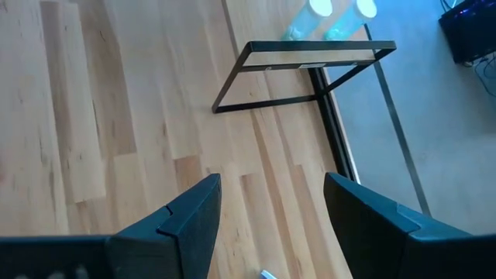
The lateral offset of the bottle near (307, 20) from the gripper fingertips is 43 mm to the right.
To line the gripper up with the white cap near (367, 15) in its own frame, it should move 107 mm to the right and 85 mm up.
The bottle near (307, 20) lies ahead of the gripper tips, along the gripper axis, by 181 mm.
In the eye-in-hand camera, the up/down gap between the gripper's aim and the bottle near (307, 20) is 79 mm up.
